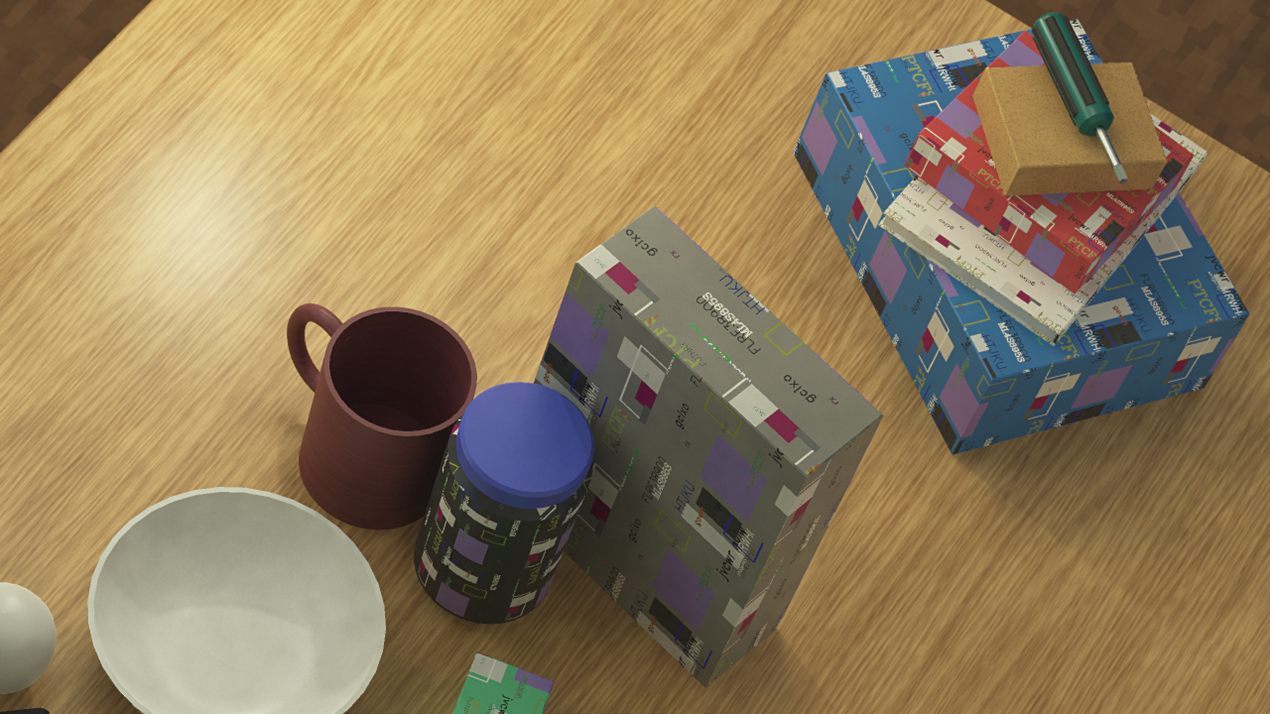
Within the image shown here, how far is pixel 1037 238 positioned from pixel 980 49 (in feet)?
0.537

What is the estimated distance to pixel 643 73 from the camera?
7.141 ft

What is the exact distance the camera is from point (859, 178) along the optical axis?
209.5 cm

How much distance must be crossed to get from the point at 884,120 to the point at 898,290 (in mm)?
99

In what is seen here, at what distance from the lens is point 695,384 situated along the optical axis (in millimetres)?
1797

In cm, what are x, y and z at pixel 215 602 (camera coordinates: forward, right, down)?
(190.6, -22.1, 12.9)

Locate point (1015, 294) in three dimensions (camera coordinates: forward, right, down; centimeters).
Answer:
(202.6, 21.3, -3.5)

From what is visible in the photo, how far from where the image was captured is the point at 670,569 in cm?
190.6

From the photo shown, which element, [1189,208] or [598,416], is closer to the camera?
[598,416]

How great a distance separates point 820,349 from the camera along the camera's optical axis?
208.9 cm

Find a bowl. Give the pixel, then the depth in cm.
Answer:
(235, 608), 190.6 cm

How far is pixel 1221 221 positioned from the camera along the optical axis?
7.251 ft

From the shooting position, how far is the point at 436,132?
2.118 metres

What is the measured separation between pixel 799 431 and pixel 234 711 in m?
0.335

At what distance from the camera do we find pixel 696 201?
83.88 inches

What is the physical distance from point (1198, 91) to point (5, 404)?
1646 mm

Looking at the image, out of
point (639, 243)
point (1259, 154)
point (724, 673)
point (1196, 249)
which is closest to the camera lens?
point (639, 243)

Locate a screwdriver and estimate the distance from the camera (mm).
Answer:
(1076, 81), 2016 mm
